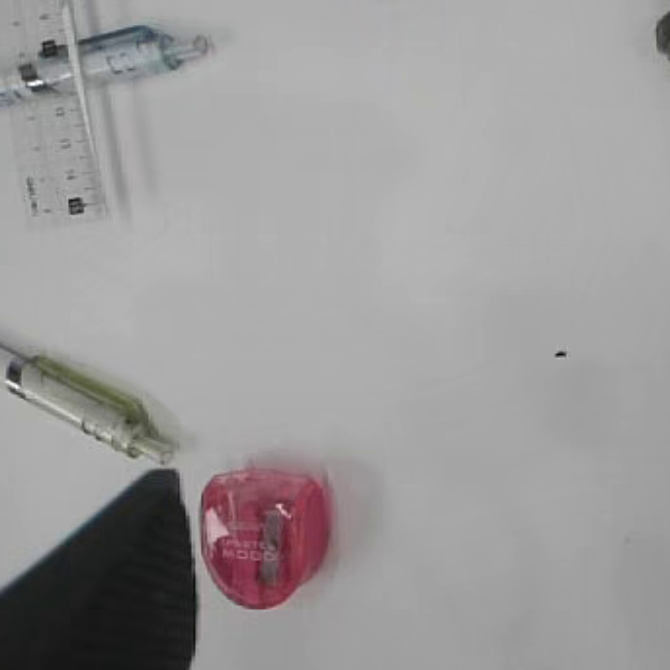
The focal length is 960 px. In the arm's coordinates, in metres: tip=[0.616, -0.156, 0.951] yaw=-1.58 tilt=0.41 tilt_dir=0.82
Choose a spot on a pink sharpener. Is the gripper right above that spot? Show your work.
Pink sharpener: at (264, 536)
Going straight down, the gripper lands at: (600, 298)
Offset right in the picture ~ -0.097 m
Offset up in the picture ~ -0.075 m
Picture right, in the arm's axes = (cos(yaw), sin(yaw)) = (cos(-1.58), sin(-1.58)) = (-0.009, -1.000)
Picture up, in the arm's axes = (-sin(yaw), cos(yaw)) = (1.000, -0.009)
Move = offset right * picture right + offset up * picture up = -0.097 * (-0.009, -1.000) + (-0.075) * (1.000, -0.009) = (-0.074, 0.098) m
New position = tip + move = (0.616, -0.156) + (-0.074, 0.098) = (0.542, -0.058) m
Distance to move = sqrt((-0.074)**2 + 0.098**2) = 0.123 m
Lined up (within 0.02 m)? 0.123 >= 0.02, so no
